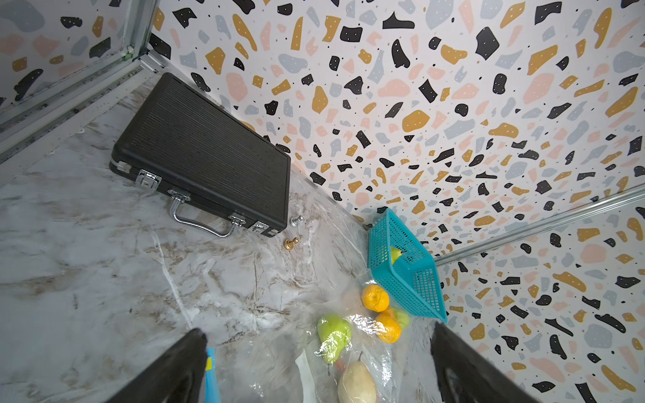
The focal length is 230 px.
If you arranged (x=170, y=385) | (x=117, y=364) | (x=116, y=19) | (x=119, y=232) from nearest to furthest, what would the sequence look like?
(x=170, y=385)
(x=117, y=364)
(x=119, y=232)
(x=116, y=19)

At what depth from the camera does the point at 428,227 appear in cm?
88.4

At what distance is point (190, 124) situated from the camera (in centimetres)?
40.2

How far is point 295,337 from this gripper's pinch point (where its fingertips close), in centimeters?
41.1

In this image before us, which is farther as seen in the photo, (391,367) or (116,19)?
(391,367)

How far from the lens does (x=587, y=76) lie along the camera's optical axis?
1.607 feet

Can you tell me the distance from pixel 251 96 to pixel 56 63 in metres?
0.321

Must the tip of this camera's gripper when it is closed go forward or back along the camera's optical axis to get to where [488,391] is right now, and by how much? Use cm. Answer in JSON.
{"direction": "back", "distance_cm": 3.3}

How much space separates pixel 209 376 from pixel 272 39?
22.19 inches

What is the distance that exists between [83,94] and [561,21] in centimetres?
85.4

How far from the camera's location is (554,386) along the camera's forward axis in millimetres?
635

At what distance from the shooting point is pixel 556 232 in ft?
2.583

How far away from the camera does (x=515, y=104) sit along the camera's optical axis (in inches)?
21.38

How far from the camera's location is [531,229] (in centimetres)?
81.7

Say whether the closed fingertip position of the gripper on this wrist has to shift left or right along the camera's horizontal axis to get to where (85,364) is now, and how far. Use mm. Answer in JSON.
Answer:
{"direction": "left", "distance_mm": 263}

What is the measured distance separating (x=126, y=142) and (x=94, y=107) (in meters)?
0.124

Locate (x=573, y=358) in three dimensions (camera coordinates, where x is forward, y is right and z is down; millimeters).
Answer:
(635, 719, 390)

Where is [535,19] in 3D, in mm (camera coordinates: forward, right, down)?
(428, 409, -336)

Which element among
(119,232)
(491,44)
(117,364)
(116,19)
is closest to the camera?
(117,364)

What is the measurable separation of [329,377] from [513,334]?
0.677 m

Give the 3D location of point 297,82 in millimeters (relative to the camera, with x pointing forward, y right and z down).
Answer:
(527, -50, -277)

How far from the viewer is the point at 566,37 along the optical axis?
1.457 feet

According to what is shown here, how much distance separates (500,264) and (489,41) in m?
0.739

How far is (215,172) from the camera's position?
0.398 meters

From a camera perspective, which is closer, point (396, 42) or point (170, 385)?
point (170, 385)

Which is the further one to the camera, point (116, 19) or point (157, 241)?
point (116, 19)

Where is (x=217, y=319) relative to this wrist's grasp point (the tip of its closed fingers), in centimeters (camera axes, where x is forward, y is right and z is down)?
(27.1, -16.4, 11.7)
